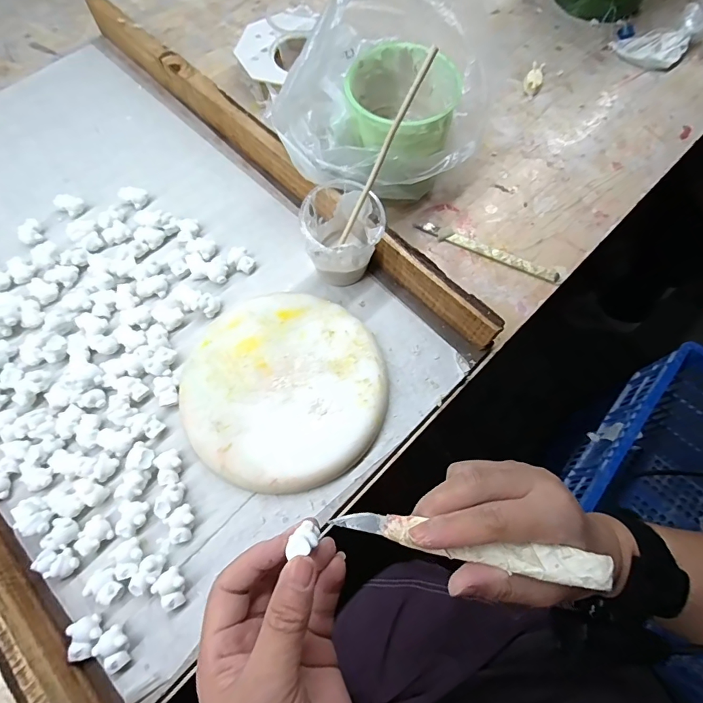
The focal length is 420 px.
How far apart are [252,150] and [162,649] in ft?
1.42

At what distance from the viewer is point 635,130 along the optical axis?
1.555ft

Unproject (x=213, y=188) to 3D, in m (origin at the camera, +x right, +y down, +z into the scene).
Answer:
(-0.142, -0.167, 0.430)

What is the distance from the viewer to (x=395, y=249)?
35.8cm

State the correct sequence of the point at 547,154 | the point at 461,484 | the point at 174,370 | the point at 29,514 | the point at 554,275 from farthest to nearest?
the point at 547,154 > the point at 554,275 > the point at 174,370 > the point at 29,514 > the point at 461,484

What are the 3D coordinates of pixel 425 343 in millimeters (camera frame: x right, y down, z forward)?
(65, -7, 368)

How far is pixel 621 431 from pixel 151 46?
0.92m

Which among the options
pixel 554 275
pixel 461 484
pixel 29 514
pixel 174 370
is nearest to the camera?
pixel 461 484

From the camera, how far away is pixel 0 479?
316mm

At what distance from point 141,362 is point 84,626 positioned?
0.19 meters

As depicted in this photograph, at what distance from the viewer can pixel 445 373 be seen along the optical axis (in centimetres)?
35.8

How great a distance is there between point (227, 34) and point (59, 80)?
208 mm

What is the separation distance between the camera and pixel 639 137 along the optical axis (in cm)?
46.9

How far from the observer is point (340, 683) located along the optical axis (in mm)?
229

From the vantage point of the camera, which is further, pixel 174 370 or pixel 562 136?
pixel 562 136

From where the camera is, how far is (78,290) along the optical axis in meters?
0.37

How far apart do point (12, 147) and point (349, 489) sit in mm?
505

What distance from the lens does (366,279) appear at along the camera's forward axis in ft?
1.28

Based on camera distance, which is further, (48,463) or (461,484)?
(48,463)

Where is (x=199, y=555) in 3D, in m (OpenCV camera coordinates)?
(-0.111, 0.149, 0.305)

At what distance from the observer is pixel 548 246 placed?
414mm

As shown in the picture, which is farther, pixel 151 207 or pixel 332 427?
pixel 151 207

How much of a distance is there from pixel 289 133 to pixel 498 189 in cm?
22.3
